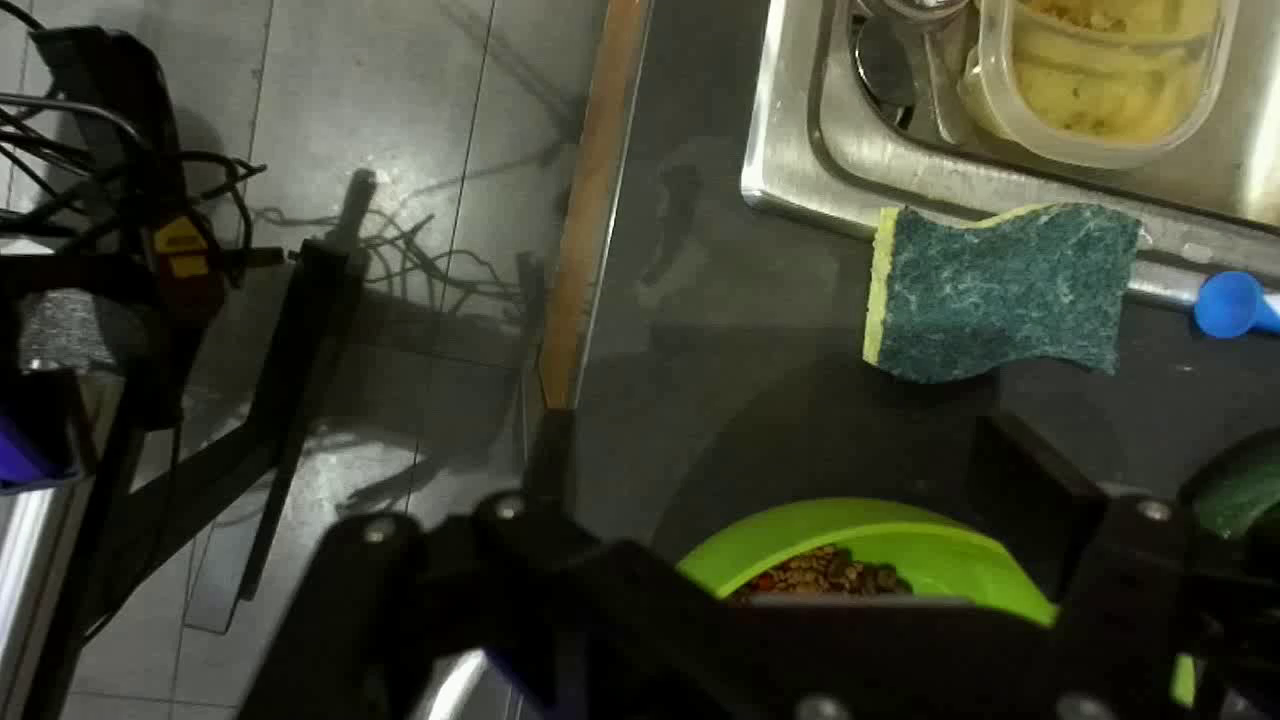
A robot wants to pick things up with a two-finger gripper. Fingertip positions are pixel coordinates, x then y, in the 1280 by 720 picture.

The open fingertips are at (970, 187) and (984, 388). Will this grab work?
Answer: Yes

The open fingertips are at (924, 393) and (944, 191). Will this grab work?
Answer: Yes

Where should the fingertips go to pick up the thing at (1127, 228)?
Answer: [[983, 391], [992, 182]]

